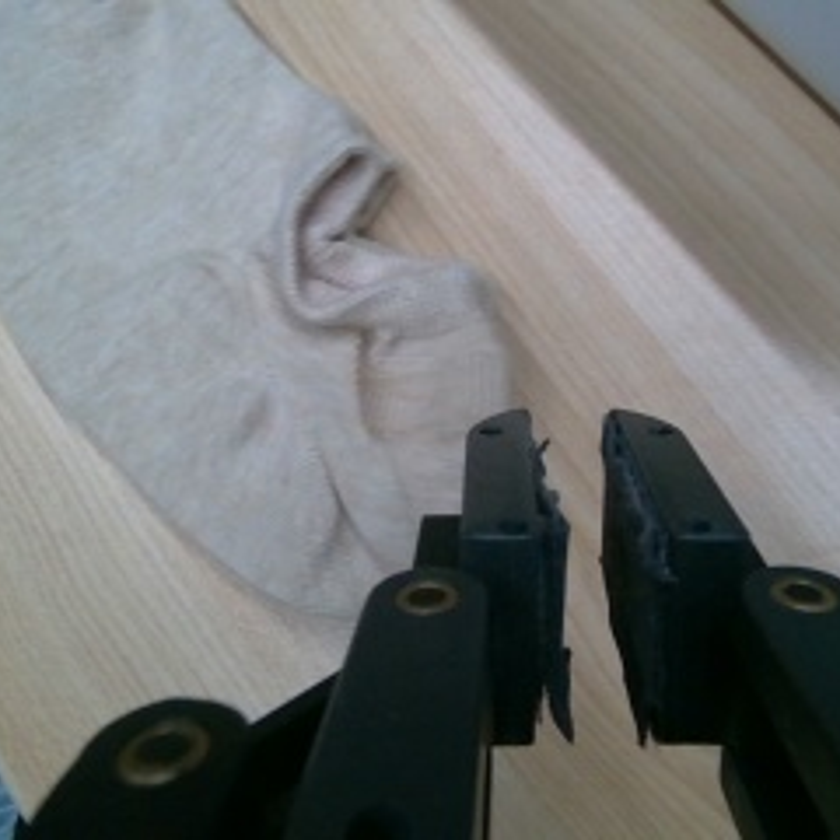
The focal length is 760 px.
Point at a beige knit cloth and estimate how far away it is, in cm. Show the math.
Position in the image: (271, 358)
Edge pixels: (42, 383), (335, 102)
Span in the image = sqrt((335 - 42)^2 + (383 - 102)^2) = 406 px
True span ≈ 9.0 cm
Distance = focal length * true span / span in the image = 760 * 9.0 / 406 = 16.8 cm
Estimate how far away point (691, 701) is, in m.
0.068
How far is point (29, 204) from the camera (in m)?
0.173
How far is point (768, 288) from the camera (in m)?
0.160
